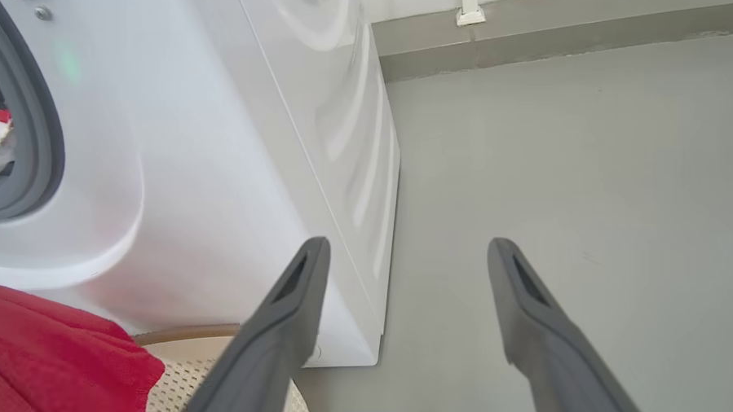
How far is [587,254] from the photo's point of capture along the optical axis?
55.0cm

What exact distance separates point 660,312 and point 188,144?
1.795ft

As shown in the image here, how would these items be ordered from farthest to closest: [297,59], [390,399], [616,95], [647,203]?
[616,95], [647,203], [390,399], [297,59]

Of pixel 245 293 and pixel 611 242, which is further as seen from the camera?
pixel 611 242

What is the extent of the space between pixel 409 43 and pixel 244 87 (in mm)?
933

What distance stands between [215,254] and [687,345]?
52.2 cm

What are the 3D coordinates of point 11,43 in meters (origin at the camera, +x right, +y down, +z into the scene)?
(-0.226, -0.104, 0.264)

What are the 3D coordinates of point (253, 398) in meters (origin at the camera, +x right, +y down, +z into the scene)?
(-0.018, 0.031, 0.065)

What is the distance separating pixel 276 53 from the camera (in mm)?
304

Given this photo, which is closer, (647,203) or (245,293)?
(245,293)

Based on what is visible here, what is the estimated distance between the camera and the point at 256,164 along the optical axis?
27.9 cm

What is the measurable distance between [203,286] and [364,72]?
358 mm

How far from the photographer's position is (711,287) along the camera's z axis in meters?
0.466

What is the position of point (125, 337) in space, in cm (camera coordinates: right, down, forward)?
(-22.0, 12.1, 37.3)

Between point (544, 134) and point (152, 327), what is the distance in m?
0.731

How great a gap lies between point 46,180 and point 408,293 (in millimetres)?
432

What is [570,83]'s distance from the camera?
893 mm

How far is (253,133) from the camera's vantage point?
0.266 meters

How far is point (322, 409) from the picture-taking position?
48.9 cm

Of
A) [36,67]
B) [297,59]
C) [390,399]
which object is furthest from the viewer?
[390,399]

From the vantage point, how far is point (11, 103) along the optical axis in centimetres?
29.0

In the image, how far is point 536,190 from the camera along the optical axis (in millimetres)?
670
